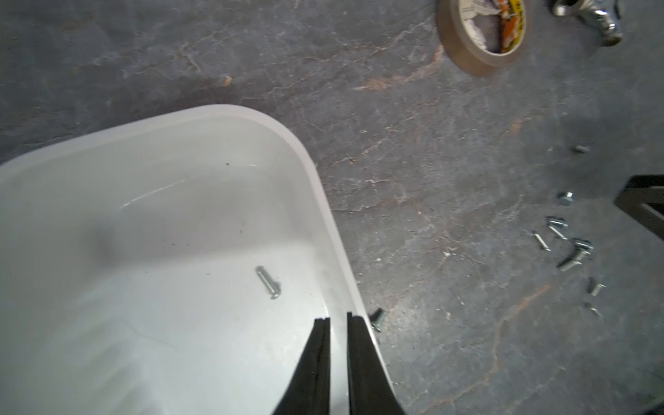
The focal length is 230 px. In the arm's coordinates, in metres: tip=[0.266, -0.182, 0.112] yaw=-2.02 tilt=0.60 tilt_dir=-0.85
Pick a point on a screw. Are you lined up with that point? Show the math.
Screw: at (273, 287)
Where the gripper would land if lowered vertically: (304, 277)
Gap right in the picture ≈ -0.025 m
Gap up in the picture ≈ -0.006 m
Picture right, in the arm's axes = (cos(yaw), sin(yaw)) = (cos(-2.02), sin(-2.02)) = (-0.434, -0.901)
Picture up, in the arm's axes = (-sin(yaw), cos(yaw)) = (0.901, -0.434)
Move = gap right × picture right + gap up × picture up = -0.025 × (-0.434, -0.901) + (-0.006) × (0.901, -0.434) = (0.005, 0.025) m
New position = tip + move = (0.266, -0.182) + (0.005, 0.025) = (0.271, -0.157) m
Length of the move = √(0.005² + 0.025²) = 0.025 m
Lined up (within 0.02 m)? 0.025 ≥ 0.02, so no
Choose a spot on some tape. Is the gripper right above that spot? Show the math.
Tape: at (478, 61)
Where the gripper would land if lowered vertically: (304, 277)
Gap right in the picture ≈ 0.164 m
Gap up in the picture ≈ 0.185 m
Picture right, in the arm's axes = (cos(yaw), sin(yaw)) = (cos(-2.02), sin(-2.02)) = (-0.434, -0.901)
Picture up, in the arm's axes = (-sin(yaw), cos(yaw)) = (0.901, -0.434)
Move = gap right × picture right + gap up × picture up = 0.164 × (-0.434, -0.901) + 0.185 × (0.901, -0.434) = (0.096, -0.228) m
New position = tip + move = (0.266, -0.182) + (0.096, -0.228) = (0.362, -0.410) m
Length of the move = √(0.096² + (-0.228)²) = 0.247 m
Lined up (within 0.02 m)? 0.247 ≥ 0.02, so no
